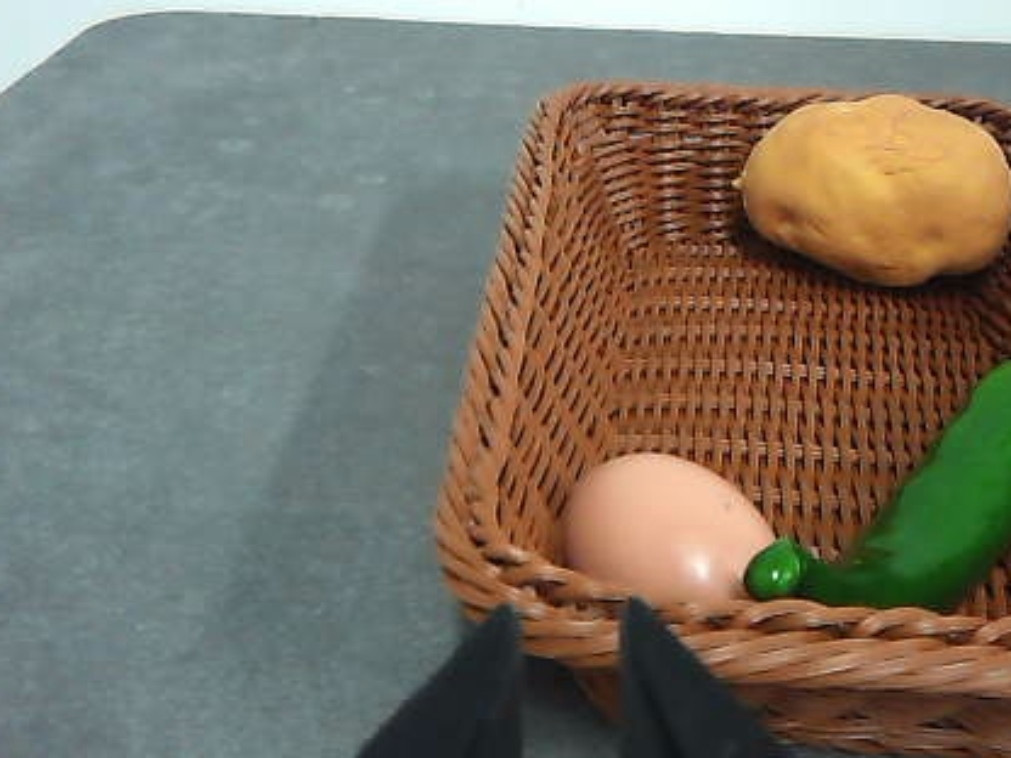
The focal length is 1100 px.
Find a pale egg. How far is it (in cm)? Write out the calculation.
Pixel: (664, 528)
Edge pixels: (574, 489), (744, 567)
Size in pixels = √((744 − 574)² + (567 − 489)²) = 187 px
Actual size ≈ 4.4 cm
Distance from the camera = focal length × actual size / size in pixels = 1100 × 4.4 / 187 = 25.9 cm
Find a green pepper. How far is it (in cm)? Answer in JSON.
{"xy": [956, 491], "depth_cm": 27.2}
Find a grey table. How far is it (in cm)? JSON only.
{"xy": [120, 419], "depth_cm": 34.2}
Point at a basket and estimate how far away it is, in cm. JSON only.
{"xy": [579, 273], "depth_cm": 35.2}
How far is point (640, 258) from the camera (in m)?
0.424
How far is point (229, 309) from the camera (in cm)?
39.9
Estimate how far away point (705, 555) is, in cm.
23.7
